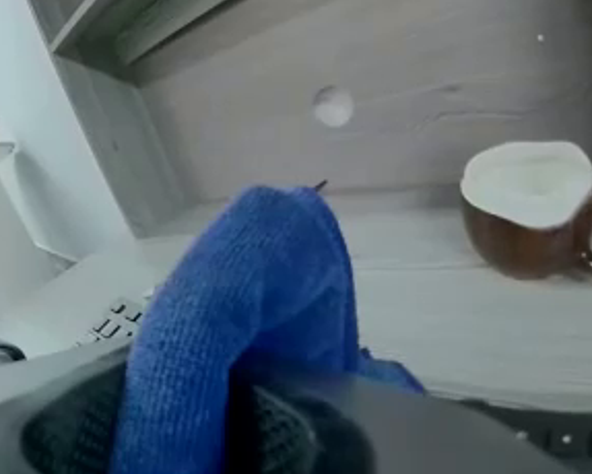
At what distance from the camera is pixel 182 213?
519 millimetres

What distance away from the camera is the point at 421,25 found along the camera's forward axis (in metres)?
0.282

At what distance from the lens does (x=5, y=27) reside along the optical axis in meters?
0.572

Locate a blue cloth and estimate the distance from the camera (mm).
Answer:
(238, 322), 85 mm

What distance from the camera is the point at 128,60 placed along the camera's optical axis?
1.342 ft

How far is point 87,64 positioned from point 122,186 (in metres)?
0.210

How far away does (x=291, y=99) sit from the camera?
38.1cm

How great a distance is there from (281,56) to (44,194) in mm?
1360

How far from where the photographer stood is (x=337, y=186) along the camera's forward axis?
1.404ft

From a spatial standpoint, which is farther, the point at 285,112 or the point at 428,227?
the point at 285,112

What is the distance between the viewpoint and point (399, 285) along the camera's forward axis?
25.8 cm

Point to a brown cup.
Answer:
(543, 207)

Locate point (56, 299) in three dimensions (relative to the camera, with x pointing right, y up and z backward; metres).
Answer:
(-0.318, -0.102, -0.345)

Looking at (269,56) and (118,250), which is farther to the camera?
(118,250)

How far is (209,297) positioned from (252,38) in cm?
37.5

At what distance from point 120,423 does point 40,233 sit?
2.010m

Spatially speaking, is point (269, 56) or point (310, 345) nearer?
point (310, 345)

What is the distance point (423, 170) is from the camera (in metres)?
0.370

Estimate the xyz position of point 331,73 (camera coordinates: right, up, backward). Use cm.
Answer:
(5.0, 18.6, -34.5)
